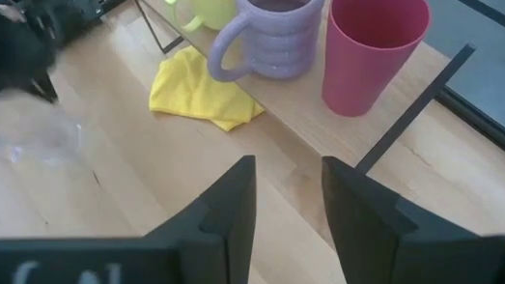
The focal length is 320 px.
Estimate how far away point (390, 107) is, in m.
0.342
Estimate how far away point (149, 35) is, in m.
0.599
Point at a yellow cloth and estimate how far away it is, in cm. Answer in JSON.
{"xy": [187, 95], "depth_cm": 52.1}
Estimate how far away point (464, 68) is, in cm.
148.1
